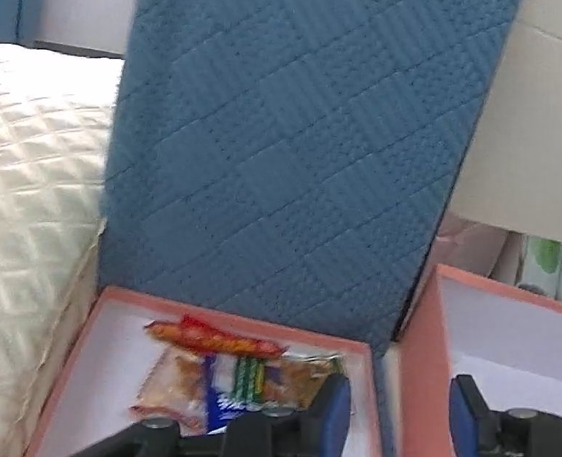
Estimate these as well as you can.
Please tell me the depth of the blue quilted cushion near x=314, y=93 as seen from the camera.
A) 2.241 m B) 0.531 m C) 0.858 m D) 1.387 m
B) 0.531 m
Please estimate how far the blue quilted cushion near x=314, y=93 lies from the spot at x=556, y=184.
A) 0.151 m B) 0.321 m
B) 0.321 m
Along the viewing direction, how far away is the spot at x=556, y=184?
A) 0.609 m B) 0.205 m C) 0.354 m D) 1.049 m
A) 0.609 m
